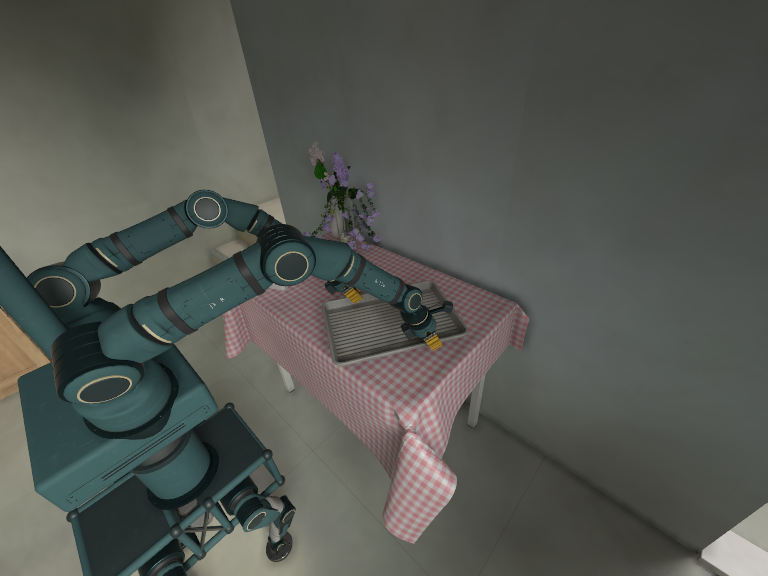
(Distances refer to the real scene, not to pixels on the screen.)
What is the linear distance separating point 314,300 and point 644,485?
4.486 ft

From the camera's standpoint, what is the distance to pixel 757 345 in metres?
0.79

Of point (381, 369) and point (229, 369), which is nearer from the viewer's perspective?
point (381, 369)

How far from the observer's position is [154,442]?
2.299 ft

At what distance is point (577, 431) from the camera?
1.30 metres

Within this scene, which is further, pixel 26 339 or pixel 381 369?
pixel 26 339

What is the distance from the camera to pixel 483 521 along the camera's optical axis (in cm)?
129.8

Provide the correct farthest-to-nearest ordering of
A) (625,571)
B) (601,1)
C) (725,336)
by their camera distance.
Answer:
(625,571)
(725,336)
(601,1)

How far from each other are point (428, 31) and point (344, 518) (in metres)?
1.74

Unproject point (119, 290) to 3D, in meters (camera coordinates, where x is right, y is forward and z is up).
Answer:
(-1.970, 2.496, -0.019)

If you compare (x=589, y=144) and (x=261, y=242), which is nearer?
(x=261, y=242)

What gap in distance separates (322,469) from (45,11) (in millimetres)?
2760

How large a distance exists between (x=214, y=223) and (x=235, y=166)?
2226 millimetres

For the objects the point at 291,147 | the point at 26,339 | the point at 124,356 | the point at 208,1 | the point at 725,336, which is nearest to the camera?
the point at 124,356

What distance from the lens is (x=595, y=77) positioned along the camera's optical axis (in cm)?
77.2

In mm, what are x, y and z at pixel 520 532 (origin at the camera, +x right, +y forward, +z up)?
(514, 1262, -921)

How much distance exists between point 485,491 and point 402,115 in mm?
1506

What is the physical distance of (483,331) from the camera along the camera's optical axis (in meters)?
1.08

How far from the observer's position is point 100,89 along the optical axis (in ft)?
6.69

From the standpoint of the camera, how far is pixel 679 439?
3.381ft

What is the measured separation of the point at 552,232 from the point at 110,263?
117.7 cm

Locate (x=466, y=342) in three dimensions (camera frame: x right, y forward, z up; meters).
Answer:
(0.258, 1.046, -0.170)

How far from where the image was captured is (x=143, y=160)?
2317 millimetres
